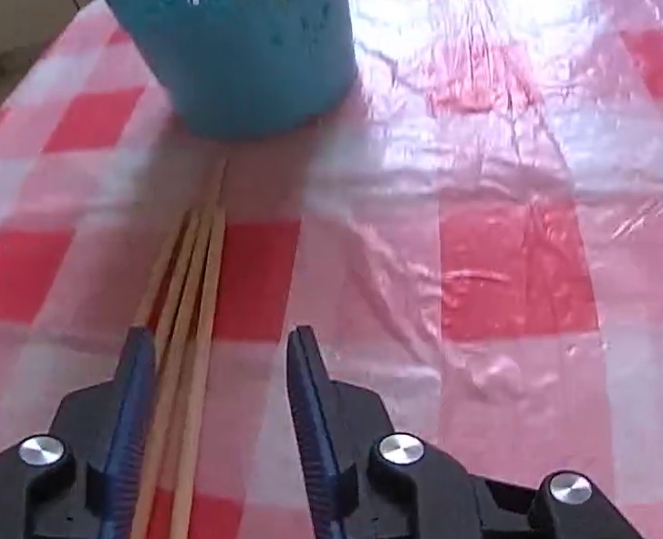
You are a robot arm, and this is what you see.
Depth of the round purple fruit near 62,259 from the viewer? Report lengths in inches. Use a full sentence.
This image doesn't seem to have a round purple fruit in it.

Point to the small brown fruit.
There isn't a small brown fruit in this view.

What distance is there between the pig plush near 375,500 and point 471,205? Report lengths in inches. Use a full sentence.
The camera can't see the pig plush from here.

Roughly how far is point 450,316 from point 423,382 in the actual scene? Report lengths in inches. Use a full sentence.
The direct distance between point 450,316 and point 423,382 works out to 1.0 inches.

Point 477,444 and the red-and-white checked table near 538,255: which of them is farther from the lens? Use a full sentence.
Looking at point 477,444 and the red-and-white checked table near 538,255, the one further back is the red-and-white checked table near 538,255.

